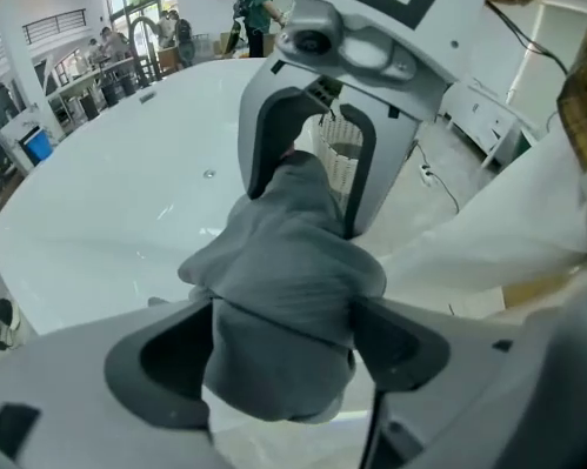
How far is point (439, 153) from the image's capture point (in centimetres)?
131.8

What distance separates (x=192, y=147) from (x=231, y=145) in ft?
0.738

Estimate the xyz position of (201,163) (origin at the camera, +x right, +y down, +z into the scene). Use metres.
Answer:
(-0.478, -0.357, 0.805)

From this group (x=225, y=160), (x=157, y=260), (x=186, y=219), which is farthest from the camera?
(x=225, y=160)

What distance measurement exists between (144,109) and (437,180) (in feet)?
5.878

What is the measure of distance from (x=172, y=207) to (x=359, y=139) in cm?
91.5

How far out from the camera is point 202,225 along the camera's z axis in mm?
650

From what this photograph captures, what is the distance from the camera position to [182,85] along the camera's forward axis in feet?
1.975

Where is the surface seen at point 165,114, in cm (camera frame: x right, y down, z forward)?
(-57.9, -52.0, 57.2)

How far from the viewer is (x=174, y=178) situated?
693 millimetres

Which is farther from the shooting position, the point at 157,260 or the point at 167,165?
the point at 167,165

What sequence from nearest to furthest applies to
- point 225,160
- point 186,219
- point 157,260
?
point 157,260 → point 186,219 → point 225,160

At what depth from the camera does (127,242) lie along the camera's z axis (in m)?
0.521

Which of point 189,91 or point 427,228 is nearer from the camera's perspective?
point 189,91

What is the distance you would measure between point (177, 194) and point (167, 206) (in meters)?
0.072

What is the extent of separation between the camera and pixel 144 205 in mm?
579

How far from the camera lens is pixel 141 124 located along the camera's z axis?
478mm

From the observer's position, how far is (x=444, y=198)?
99.1cm

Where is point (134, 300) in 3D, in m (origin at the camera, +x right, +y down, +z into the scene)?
(-0.504, 0.229, 0.446)

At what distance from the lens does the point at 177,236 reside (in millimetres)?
603

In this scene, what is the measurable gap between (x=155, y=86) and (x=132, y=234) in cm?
63.4

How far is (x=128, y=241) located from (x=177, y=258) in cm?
21.6

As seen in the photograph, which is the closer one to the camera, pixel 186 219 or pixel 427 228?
pixel 186 219
